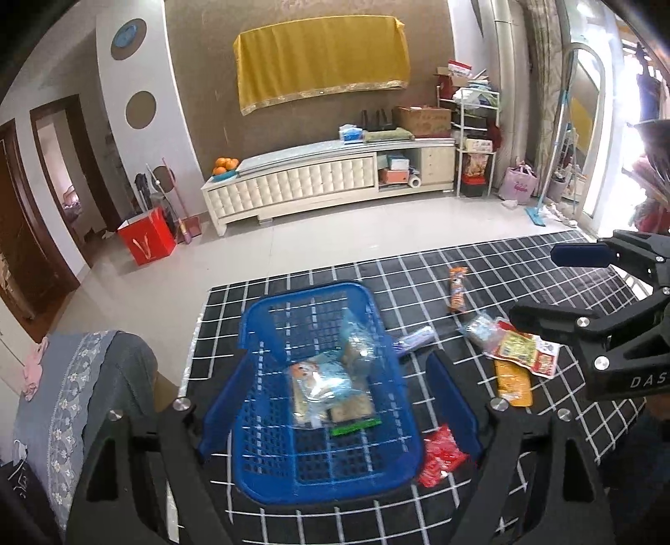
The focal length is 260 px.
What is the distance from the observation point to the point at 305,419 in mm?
314

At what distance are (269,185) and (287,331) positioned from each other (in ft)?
4.48

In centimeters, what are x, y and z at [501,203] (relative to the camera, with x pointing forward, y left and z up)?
(159.1, -123.0, 58.9)

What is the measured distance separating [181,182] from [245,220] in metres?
0.67

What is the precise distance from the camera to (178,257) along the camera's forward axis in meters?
1.58

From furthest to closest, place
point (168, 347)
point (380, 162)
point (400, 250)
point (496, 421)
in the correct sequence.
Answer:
point (380, 162) → point (400, 250) → point (168, 347) → point (496, 421)

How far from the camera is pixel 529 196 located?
1.52 meters

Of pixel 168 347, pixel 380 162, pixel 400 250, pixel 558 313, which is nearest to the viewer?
pixel 558 313

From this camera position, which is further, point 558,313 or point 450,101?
point 450,101

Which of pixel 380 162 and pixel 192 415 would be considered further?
pixel 380 162

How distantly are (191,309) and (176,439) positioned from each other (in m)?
1.34

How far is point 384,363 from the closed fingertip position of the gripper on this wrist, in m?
0.16

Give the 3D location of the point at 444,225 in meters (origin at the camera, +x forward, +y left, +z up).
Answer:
(1.433, -0.637, 0.334)

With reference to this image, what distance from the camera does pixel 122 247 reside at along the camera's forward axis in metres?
1.95

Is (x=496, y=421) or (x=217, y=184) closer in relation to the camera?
(x=496, y=421)

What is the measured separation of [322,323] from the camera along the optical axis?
1.271 ft

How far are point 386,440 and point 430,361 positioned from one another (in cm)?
26.3

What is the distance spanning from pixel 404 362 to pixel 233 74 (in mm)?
1953

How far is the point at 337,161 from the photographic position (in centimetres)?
147.3

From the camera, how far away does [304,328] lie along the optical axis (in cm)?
39.1

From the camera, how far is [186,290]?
129.7 cm

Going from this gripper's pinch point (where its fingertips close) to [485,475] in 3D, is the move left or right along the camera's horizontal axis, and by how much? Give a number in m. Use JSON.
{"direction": "right", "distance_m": 0.037}

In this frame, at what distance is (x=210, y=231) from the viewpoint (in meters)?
1.76

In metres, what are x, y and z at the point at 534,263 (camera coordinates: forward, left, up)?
(0.503, -0.489, 0.043)

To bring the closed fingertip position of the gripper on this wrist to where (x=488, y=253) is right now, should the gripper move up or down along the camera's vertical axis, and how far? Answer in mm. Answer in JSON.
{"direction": "up", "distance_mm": 103}

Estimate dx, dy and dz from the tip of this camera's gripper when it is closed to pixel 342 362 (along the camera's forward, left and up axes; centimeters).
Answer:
(21.6, -0.6, -7.9)

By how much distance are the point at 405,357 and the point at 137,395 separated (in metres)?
0.64
